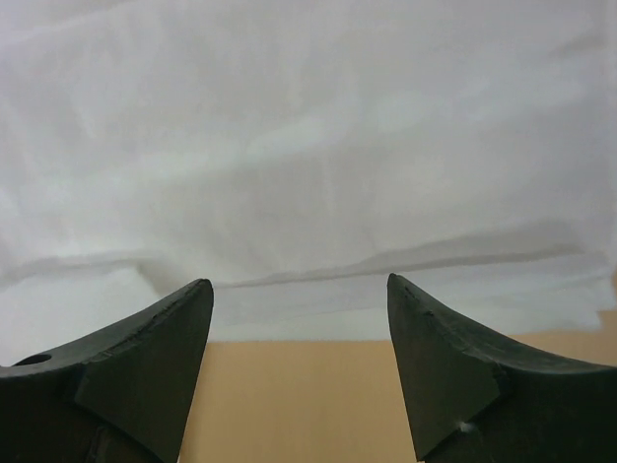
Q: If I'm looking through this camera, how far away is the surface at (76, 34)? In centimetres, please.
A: Approx. 28.8 cm.
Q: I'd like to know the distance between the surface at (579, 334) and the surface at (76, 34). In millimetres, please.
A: Approx. 422 mm.
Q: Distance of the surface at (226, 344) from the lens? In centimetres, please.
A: Approx. 32.1 cm.
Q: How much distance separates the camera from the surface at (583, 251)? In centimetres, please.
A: Approx. 25.5 cm.
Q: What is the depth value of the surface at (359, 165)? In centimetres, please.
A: Approx. 26.8 cm.
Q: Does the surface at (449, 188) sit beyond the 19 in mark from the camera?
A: No.
